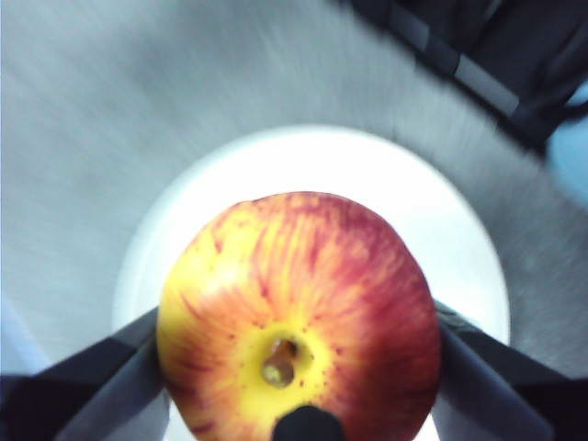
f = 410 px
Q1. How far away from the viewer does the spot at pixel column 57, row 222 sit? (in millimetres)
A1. 285 mm.

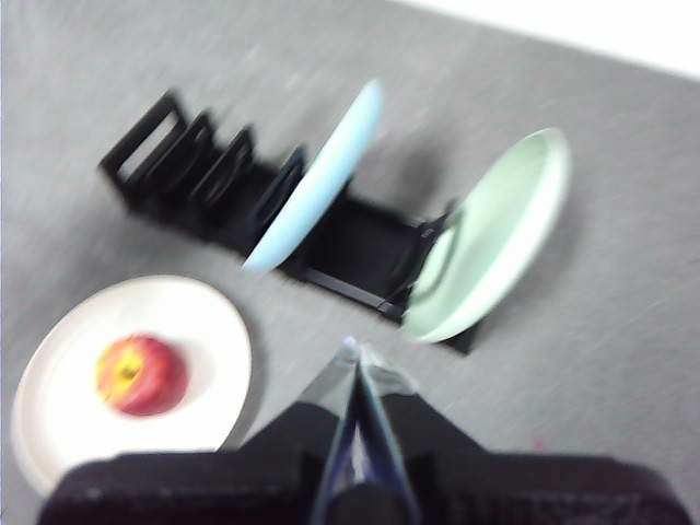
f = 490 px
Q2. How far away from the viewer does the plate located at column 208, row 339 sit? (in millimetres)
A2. 477 mm.

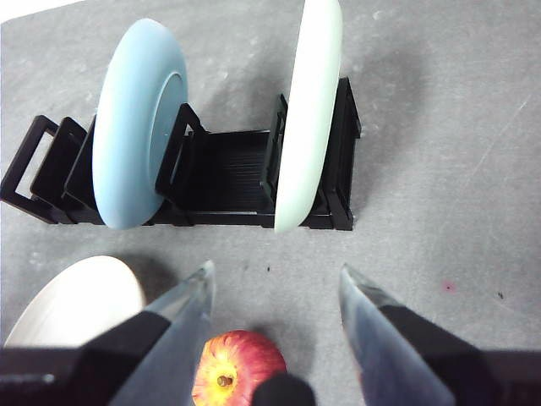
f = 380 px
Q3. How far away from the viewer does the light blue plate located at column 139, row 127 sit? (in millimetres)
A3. 303 mm.

